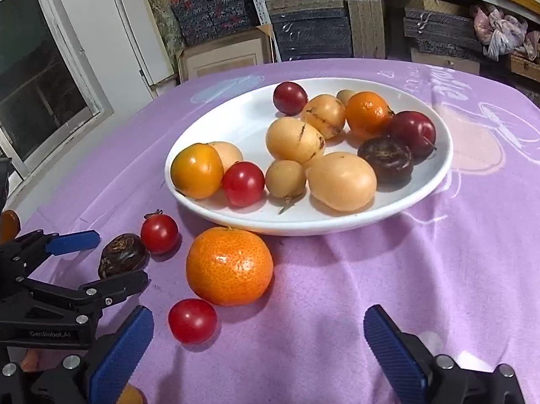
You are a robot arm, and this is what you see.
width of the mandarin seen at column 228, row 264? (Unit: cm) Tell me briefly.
Looks like 4.6 cm.
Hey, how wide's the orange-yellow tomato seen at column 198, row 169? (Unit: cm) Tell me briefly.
3.7 cm, roughly.
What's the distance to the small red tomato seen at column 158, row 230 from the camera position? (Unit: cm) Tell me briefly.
Close to 18.1 cm.
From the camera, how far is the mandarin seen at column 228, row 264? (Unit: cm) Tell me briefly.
Looks like 12.2 cm.
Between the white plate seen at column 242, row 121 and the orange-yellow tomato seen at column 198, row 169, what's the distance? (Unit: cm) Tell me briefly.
Best guess: 15.8 cm.
